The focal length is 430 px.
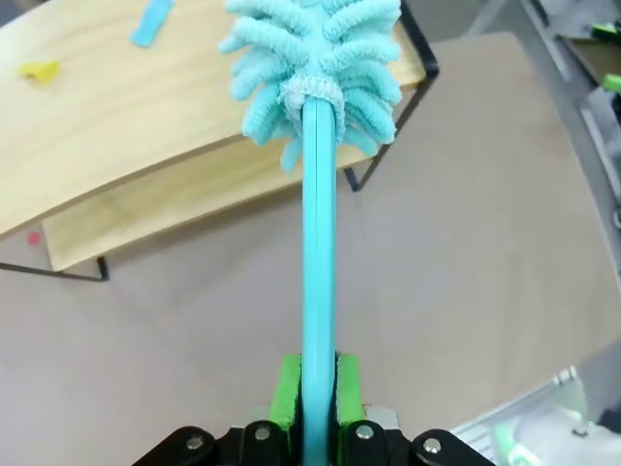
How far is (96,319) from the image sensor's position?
22.96 inches

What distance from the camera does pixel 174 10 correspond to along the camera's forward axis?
297 mm

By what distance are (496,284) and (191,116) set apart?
53.2cm

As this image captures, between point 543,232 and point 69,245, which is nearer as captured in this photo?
point 69,245

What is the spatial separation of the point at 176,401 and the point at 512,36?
2.846ft

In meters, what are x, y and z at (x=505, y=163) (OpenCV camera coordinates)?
(0.324, -0.118, 0.661)

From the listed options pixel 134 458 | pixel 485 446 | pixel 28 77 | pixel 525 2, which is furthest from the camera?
pixel 525 2

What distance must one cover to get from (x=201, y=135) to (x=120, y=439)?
1.691 ft

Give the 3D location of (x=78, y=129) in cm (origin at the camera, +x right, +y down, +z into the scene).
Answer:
(-17.0, -7.8, 27.8)

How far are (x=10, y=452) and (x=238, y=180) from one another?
0.614 meters

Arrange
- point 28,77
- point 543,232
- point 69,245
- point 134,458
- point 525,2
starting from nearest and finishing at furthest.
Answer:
point 28,77 → point 69,245 → point 134,458 → point 543,232 → point 525,2

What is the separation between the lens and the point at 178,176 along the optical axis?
1.506 ft

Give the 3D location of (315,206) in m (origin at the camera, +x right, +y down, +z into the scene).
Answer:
(0.001, -0.007, 0.121)

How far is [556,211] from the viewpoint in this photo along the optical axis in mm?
654

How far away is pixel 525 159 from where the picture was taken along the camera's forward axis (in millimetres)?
665

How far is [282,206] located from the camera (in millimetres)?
627

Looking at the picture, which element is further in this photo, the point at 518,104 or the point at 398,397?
the point at 518,104

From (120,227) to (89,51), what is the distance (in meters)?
0.214

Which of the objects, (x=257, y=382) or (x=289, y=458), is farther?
(x=257, y=382)

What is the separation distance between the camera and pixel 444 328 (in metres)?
0.612

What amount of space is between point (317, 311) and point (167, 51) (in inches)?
10.15

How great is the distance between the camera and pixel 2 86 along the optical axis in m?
0.281

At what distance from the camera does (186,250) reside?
60.8 cm
